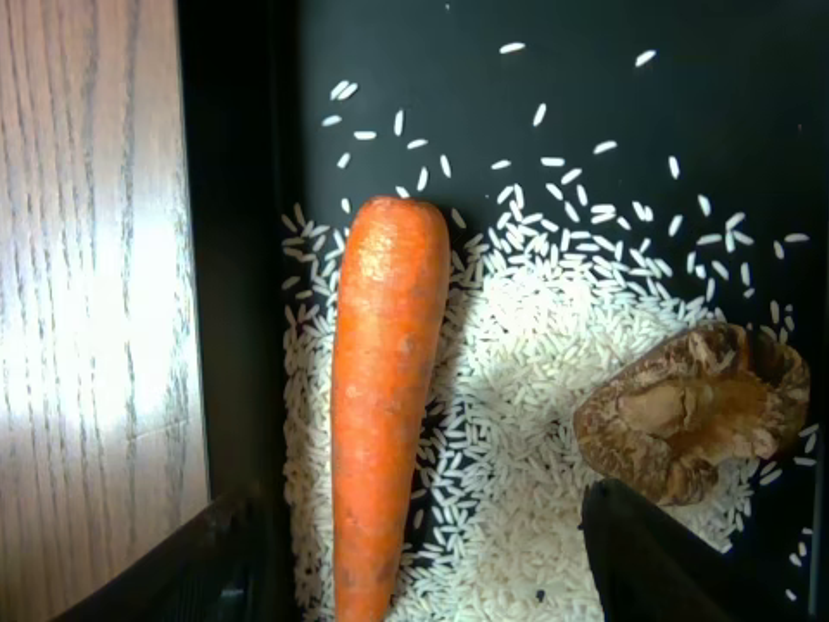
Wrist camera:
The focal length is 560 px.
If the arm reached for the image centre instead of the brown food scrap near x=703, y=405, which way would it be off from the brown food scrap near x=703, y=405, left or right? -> Left
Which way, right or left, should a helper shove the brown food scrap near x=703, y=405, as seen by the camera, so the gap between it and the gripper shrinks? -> Left
